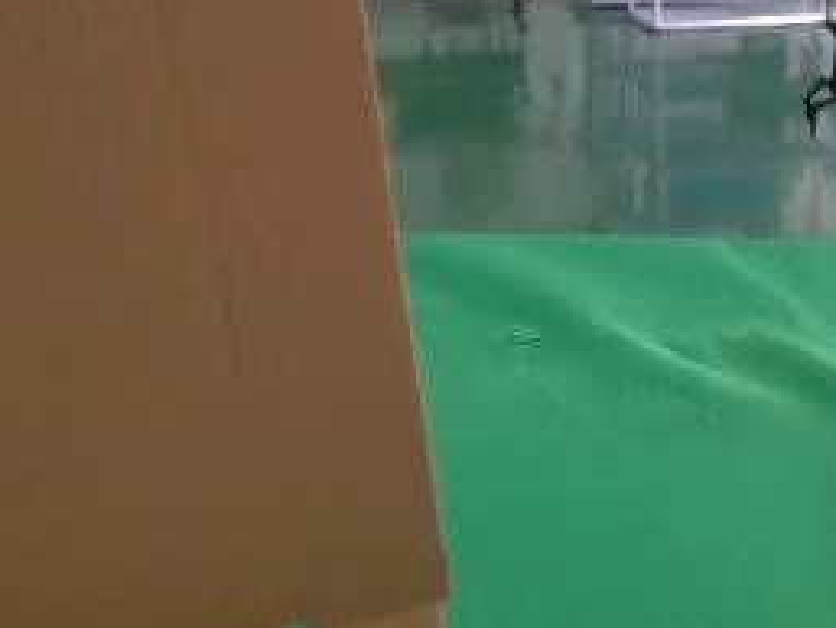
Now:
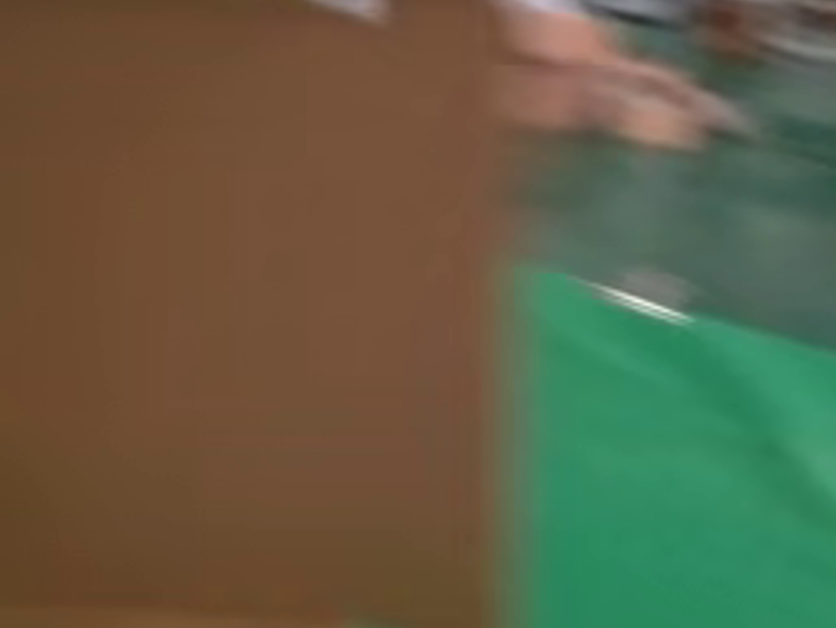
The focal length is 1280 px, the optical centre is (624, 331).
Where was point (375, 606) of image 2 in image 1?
[289, 600]
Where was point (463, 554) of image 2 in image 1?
[384, 505]
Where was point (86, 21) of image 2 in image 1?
out of view
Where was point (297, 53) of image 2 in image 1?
out of view
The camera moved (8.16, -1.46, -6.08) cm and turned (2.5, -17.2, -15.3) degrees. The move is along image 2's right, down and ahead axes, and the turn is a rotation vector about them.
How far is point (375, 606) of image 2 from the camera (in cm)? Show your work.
In image 1: (289, 600)
Lens distortion: small
Without the rotation = (289, 600) rotated by (-2.5, 17.2, 15.3) degrees = (611, 602)
Parallax in x = 611 − 375 = 236 px
Pixels from centre = 611 − 624 = -13 px
Depth = (focal length × move right − pixels from centre × move ahead) / parallax = (1280 × 8.16 − (-13) × (-6.08)) / 236 = (10444.8 − 79.04) / 236 = 10365.76 / 236 = 43.9 cm
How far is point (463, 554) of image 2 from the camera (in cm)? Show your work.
In image 1: (384, 505)
Lens distortion: small
Without the rotation = (384, 505) rotated by (-2.5, 17.2, 15.3) degrees = (722, 541)
Parallax in x = 722 − 463 = 259 px
Pixels from centre = 722 − 624 = 98 px
Depth = (focal length × move right − pixels from centre × move ahead) / parallax = (1280 × 8.16 − 98 × (-6.08)) / 259 = (10444.8 − (-595.84)) / 259 = 11040.64 / 259 = 42.6 cm
